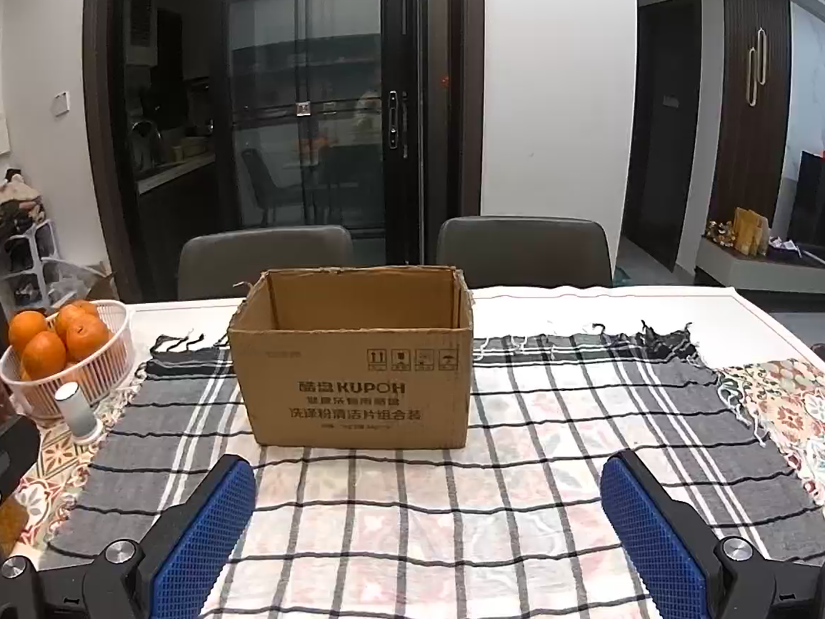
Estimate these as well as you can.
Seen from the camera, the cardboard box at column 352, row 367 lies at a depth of 0.405 m.
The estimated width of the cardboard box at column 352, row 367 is 0.232 m.
